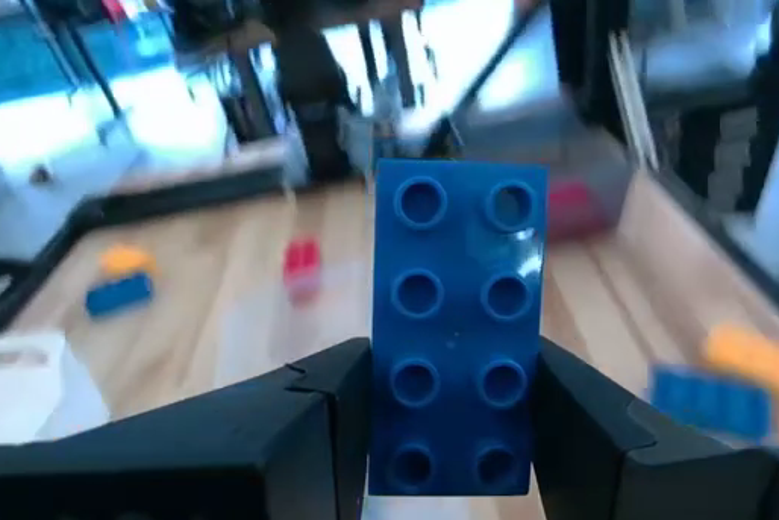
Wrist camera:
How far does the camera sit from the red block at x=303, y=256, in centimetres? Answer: 52 centimetres
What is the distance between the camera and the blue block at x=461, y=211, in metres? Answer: 0.09 metres
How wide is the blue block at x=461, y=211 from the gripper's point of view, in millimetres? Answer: 31 millimetres
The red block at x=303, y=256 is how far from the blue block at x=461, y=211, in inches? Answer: 17 inches
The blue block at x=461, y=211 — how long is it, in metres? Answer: 0.06 metres
